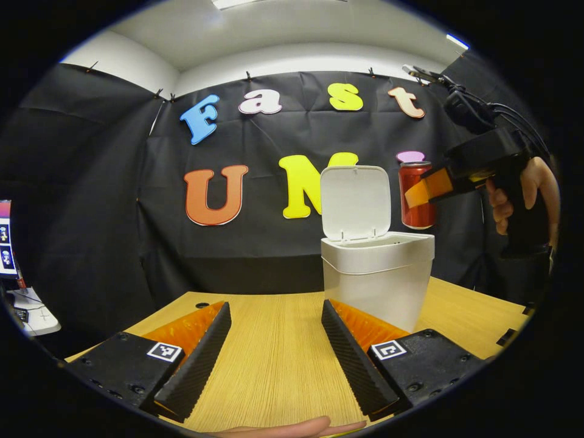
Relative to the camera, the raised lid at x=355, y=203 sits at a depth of 44 centimetres.
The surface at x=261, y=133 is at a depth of 80 centimetres.
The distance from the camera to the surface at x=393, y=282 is 27 centimetres.
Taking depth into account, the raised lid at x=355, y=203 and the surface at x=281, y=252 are 41 centimetres apart.
